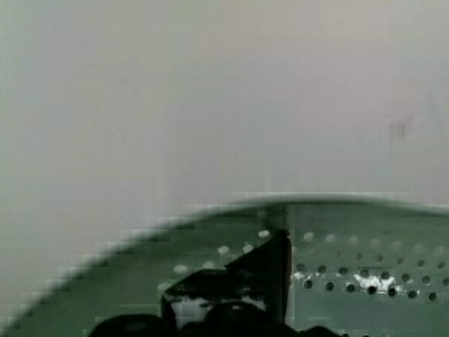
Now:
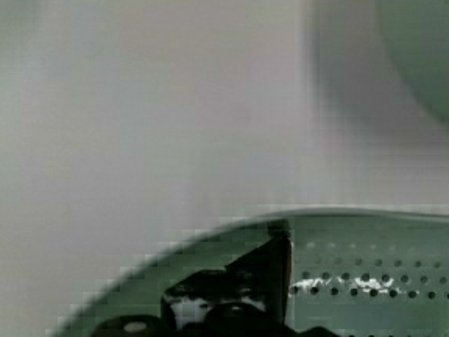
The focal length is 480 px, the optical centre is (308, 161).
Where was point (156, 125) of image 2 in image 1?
out of view
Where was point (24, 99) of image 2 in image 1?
out of view
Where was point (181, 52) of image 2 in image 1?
out of view
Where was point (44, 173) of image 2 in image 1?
out of view
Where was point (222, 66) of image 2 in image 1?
out of view
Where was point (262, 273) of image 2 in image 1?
on the gripper
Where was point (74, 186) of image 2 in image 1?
out of view
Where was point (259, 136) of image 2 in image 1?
out of view
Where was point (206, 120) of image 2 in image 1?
out of view
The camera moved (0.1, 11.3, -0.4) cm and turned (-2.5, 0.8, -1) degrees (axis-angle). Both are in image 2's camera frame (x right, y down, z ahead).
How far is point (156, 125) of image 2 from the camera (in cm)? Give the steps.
Same point in image 1: out of view, so can't triangulate
Estimated depth ≈ 19.2 cm
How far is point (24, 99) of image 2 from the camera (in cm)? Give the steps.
Same point in image 1: out of view, so can't triangulate
Estimated depth ≈ 19.8 cm
